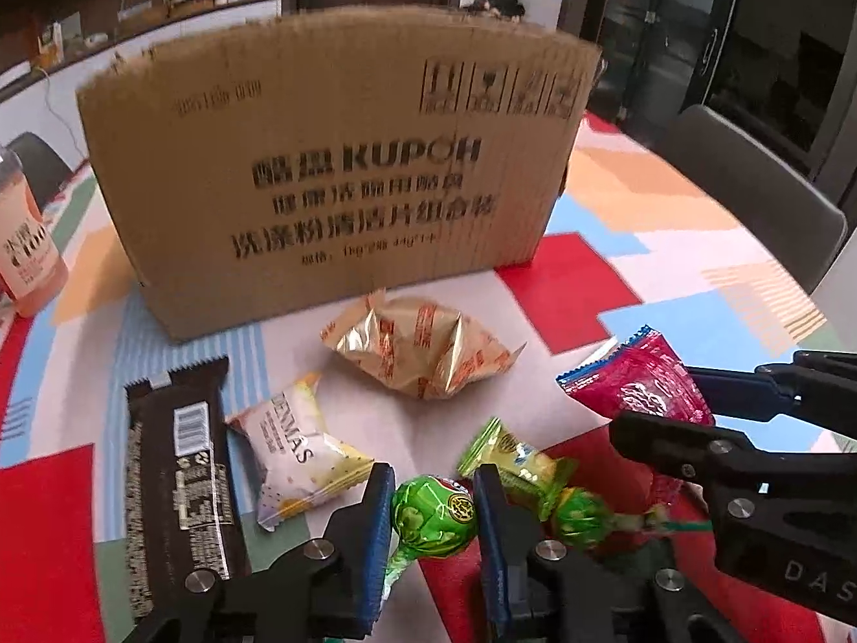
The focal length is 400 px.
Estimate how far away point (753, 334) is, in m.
0.251
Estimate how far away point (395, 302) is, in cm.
17.6
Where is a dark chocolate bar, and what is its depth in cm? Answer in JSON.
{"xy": [180, 511], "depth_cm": 12.8}
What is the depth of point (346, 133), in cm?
13.8
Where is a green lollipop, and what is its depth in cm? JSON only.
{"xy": [432, 511], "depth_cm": 10.2}
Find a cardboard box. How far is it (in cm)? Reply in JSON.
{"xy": [289, 164], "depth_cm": 13.9}
